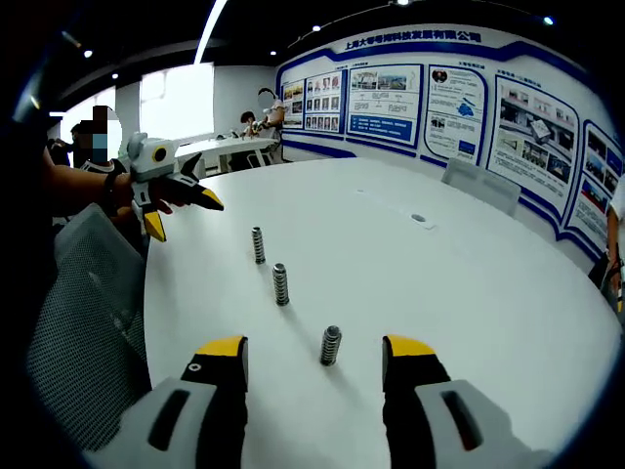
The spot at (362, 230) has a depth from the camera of 41.8 centimetres.
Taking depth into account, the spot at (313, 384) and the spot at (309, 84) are 401.5 centimetres apart.
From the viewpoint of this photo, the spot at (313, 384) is 16.3 centimetres away.
